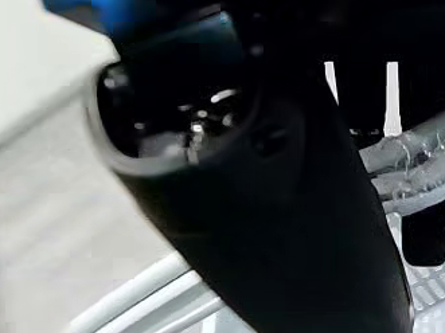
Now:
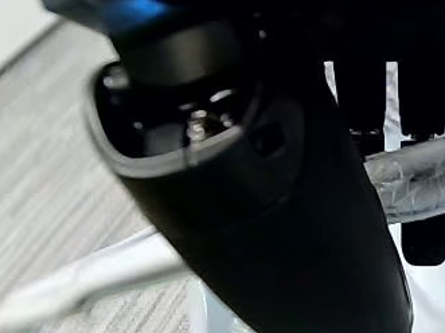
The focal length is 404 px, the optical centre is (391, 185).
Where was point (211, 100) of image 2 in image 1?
on the gripper
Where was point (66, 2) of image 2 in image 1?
on the gripper
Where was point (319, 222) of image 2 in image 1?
on the gripper
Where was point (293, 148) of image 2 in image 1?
on the gripper
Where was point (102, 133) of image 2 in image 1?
on the gripper
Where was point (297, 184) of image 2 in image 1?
on the gripper
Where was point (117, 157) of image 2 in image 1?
on the gripper
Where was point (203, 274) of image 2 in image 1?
on the gripper
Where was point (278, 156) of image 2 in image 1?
on the gripper
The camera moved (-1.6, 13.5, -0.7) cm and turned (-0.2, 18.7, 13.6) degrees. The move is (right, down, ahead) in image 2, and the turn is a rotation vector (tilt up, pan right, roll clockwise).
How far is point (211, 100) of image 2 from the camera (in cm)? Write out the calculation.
Match in image 1: it moves with the camera, so can't triangulate
Depth by eye ≈ 5.5 cm
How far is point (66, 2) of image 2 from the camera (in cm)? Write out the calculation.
Match in image 1: it moves with the camera, so can't triangulate
Depth by eye ≈ 5.0 cm
